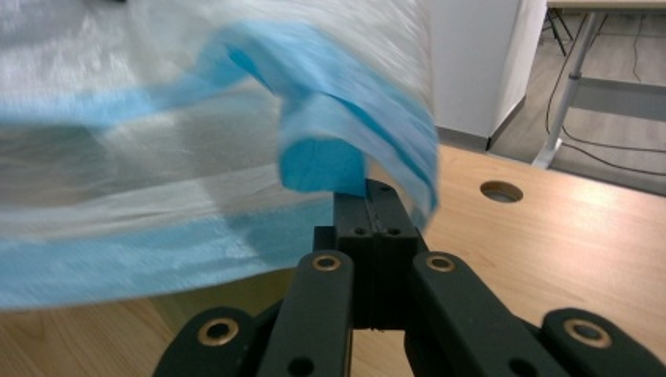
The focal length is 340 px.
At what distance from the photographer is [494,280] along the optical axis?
1.000 ft

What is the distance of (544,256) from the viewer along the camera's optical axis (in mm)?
326

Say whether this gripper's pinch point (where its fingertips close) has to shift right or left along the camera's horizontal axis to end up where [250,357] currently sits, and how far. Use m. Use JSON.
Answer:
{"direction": "left", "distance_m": 0.022}

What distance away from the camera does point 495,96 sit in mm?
1659

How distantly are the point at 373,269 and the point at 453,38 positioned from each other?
70.99 inches

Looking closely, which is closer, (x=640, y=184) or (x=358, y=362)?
(x=358, y=362)

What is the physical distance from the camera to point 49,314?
29.6cm

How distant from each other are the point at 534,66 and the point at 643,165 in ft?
5.680

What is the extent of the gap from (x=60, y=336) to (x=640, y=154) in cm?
224.0

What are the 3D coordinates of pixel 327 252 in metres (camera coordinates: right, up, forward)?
(-0.001, -0.014, 0.075)

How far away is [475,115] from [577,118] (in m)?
0.793

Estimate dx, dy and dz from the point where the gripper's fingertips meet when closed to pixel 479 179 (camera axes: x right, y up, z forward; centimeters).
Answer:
(18.3, 1.7, 33.1)

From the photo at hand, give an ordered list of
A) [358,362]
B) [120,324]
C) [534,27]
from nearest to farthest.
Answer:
[358,362]
[120,324]
[534,27]

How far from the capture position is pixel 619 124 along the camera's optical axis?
76.89 inches

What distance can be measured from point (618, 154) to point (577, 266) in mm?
1825

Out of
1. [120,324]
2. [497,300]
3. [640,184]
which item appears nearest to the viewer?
[497,300]

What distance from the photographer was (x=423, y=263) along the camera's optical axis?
71mm

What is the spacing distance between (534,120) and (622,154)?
49.4cm

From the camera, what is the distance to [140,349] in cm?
26.4

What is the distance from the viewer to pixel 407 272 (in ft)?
0.260

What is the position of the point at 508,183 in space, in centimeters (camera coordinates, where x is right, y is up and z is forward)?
(22.5, 0.6, 43.5)

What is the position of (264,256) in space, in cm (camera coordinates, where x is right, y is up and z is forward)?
(-2.7, -2.8, 13.8)

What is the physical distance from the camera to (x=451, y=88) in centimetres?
173.9

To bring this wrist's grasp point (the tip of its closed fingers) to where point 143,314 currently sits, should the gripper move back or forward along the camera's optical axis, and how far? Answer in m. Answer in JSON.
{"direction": "forward", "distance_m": 0.178}

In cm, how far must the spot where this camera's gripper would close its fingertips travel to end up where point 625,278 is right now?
32.1

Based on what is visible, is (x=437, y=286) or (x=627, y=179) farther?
(x=627, y=179)
